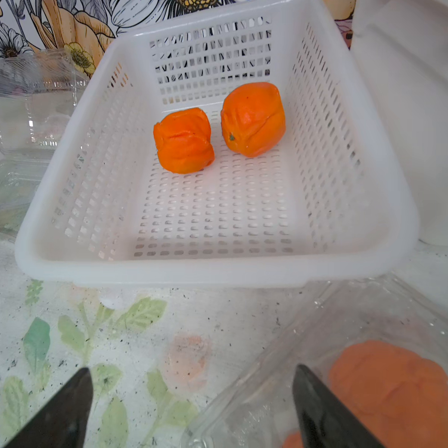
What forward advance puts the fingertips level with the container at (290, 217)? 18.7 centimeters.
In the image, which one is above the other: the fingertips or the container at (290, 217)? The container at (290, 217).
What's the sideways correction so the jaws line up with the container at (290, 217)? Right 10.5 centimeters.
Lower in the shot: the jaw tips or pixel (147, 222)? The jaw tips.
